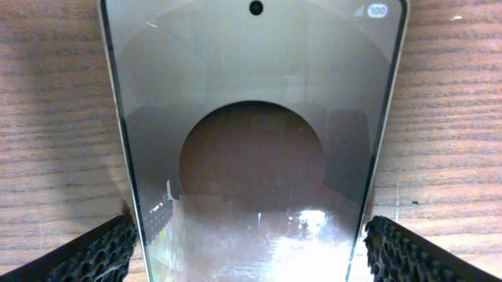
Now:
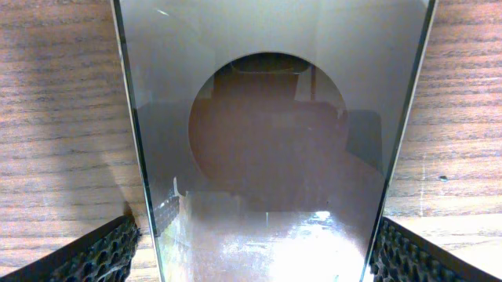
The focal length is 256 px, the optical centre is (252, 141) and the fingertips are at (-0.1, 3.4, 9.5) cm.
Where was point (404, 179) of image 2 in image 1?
[380, 205]
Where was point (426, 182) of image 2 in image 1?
[400, 207]
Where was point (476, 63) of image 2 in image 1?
[439, 103]
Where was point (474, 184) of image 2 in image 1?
[444, 208]
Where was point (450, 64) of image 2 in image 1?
[417, 104]
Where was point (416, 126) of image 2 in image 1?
[388, 158]
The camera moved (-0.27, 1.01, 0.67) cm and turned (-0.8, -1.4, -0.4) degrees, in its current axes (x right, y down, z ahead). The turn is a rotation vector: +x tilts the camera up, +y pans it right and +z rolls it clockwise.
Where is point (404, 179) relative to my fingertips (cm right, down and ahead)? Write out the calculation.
Match in image 1: (380, 205)
Lens distortion: small
With the camera's turn undone = (380, 205) rotated by (0.8, 1.4, 0.4) degrees = (387, 203)
Shift in y = 203 - 179 = 24 px
Pixels from centre = 203 - 141 = 62 px
Depth = (focal length × move down - pixels from centre × move ahead) / shift = (256 × 1.01 - 62 × 0.67) / 24 = (258.56 - 41.54) / 24 = 217.02 / 24 = 9.0 cm
Right of the camera = (x - centre x) × depth / focal length = (404 - 252) × 9.0 / 256 = 5.3 cm
Down from the camera = (y - centre y) × depth / focal length = (179 - 141) × 9.0 / 256 = 1.3 cm
Offset = (right, down, depth) - fingertips = (5.3, 1.3, 9.0) - (-0.1, 3.4, 9.5) = (5.4, -2.1, -0.5) cm
Would the fingertips close on that exact spot? no
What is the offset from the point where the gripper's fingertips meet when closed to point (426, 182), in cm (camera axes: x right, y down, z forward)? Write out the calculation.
Match in image 1: (400, 207)
Lens distortion: small
With the camera's turn undone = (400, 207) rotated by (0.8, 1.4, 0.4) degrees = (407, 205)
Shift in y = 205 - 182 = 23 px
Pixels from centre = 205 - 141 = 64 px
Depth = (focal length × move down - pixels from centre × move ahead) / shift = (256 × 1.01 - 64 × 0.67) / 23 = (258.56 - 42.88) / 23 = 215.68 / 23 = 9.4 cm
Right of the camera = (x - centre x) × depth / focal length = (426 - 252) × 9.4 / 256 = 6.4 cm
Down from the camera = (y - centre y) × depth / focal length = (182 - 141) × 9.4 / 256 = 1.5 cm
Offset = (right, down, depth) - fingertips = (6.4, 1.5, 9.4) - (-0.1, 3.4, 9.5) = (6.5, -1.9, -0.1) cm
Would the fingertips close on that exact spot? no
